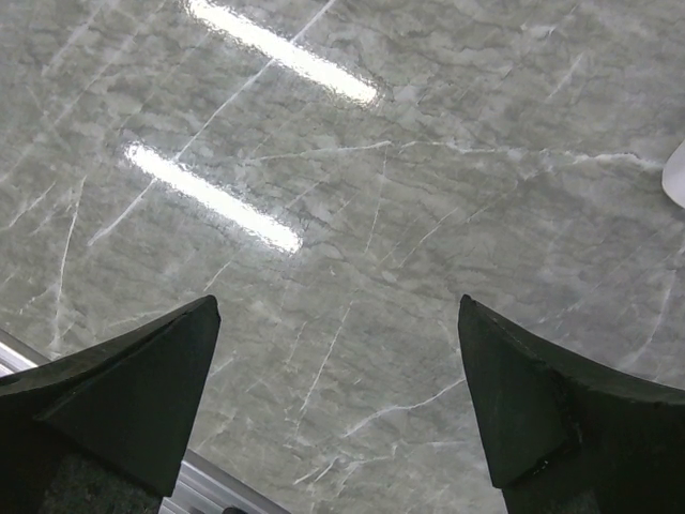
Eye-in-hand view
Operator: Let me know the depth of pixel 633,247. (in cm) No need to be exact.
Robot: 24
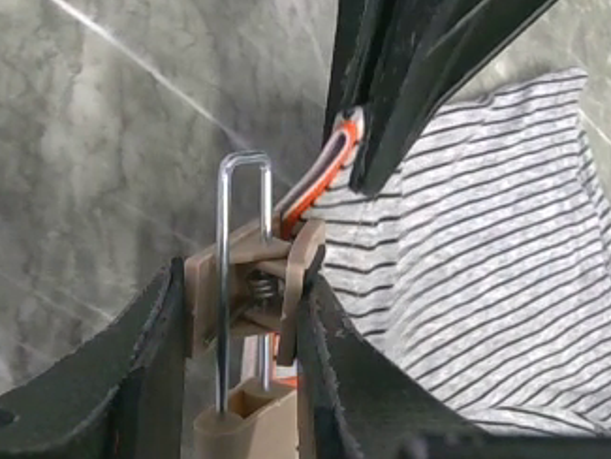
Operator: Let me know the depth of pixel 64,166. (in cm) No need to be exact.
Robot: 22
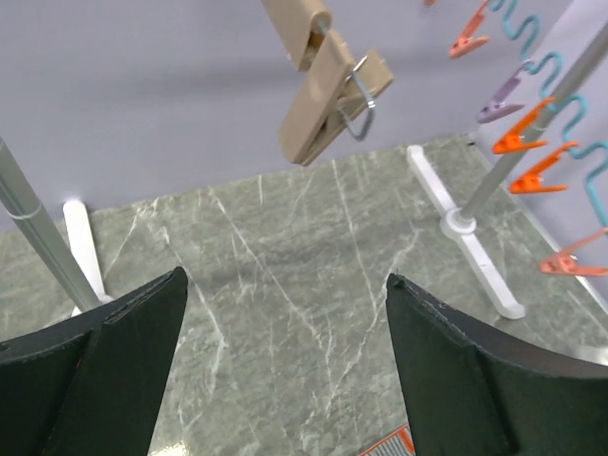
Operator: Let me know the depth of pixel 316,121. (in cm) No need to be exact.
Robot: 17
